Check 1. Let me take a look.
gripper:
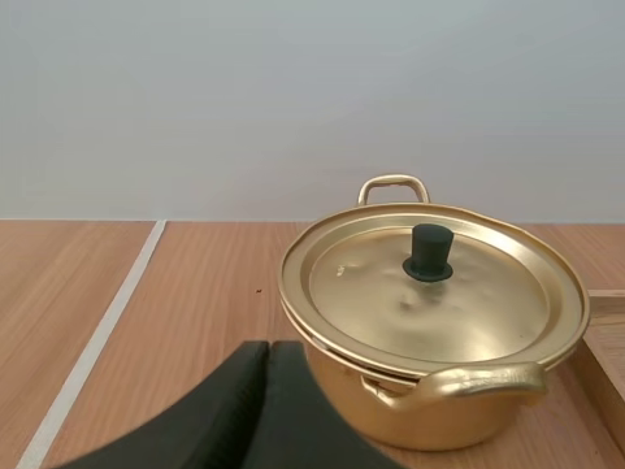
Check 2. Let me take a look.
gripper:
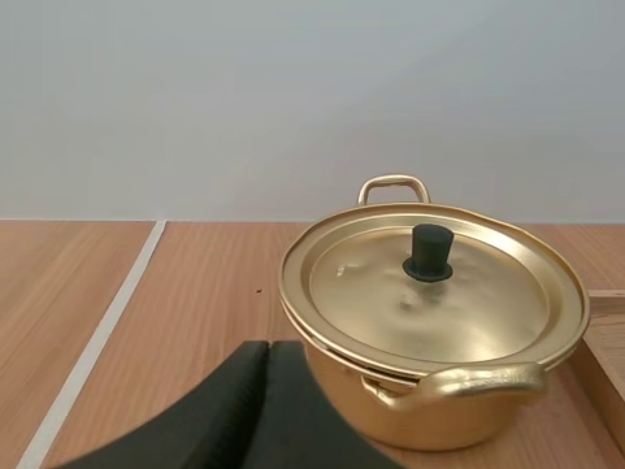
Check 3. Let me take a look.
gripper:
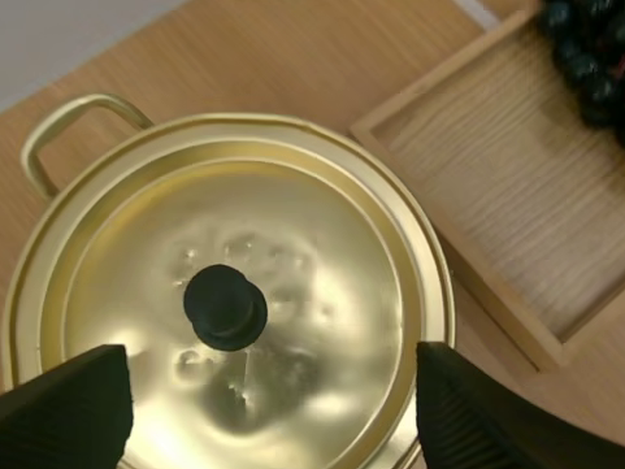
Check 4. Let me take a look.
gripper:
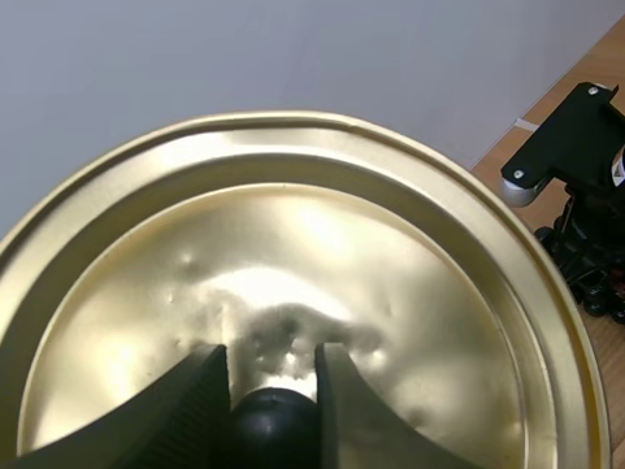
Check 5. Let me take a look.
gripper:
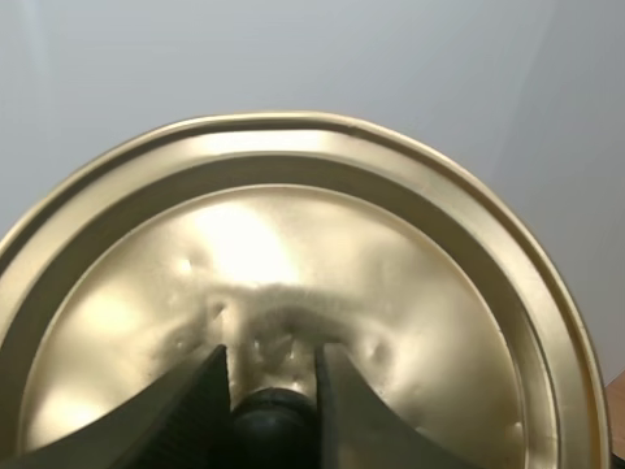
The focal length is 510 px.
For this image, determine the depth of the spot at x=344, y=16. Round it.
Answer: 0.49 m
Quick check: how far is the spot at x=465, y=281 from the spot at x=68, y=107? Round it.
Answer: 0.40 m
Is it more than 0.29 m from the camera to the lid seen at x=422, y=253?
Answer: no
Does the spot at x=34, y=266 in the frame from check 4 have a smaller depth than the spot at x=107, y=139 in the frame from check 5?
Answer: yes
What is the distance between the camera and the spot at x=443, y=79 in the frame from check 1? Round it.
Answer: 0.43 m
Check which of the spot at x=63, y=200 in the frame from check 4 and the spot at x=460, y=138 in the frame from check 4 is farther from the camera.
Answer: the spot at x=460, y=138 in the frame from check 4
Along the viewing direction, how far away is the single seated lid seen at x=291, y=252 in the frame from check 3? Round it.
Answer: 0.20 m
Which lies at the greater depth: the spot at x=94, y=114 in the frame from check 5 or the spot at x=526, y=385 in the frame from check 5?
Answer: the spot at x=94, y=114 in the frame from check 5
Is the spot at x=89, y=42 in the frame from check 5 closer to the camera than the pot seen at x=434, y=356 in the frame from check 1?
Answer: no
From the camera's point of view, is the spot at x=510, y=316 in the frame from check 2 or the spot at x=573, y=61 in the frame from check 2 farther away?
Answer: the spot at x=573, y=61 in the frame from check 2
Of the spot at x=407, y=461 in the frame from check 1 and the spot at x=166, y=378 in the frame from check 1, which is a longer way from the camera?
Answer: the spot at x=166, y=378 in the frame from check 1
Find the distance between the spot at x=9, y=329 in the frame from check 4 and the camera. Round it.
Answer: 0.13 m
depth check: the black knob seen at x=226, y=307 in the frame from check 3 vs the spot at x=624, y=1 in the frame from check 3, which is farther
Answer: the spot at x=624, y=1 in the frame from check 3
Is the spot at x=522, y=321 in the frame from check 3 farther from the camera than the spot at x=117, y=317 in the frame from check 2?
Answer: no
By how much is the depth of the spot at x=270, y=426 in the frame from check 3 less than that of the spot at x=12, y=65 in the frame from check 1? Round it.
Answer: 0.25 m
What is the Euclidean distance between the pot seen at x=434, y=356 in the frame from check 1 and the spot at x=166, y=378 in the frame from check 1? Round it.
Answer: 0.17 m
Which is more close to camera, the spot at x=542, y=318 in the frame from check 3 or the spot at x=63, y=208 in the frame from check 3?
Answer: the spot at x=63, y=208 in the frame from check 3
